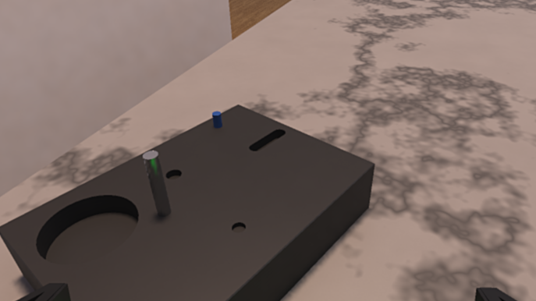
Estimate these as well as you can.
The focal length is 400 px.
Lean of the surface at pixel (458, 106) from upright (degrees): 90
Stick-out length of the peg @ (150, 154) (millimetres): 36
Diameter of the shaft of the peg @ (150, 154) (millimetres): 7
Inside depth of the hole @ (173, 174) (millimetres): 5
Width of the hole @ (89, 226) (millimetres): 47
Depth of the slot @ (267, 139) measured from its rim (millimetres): 7
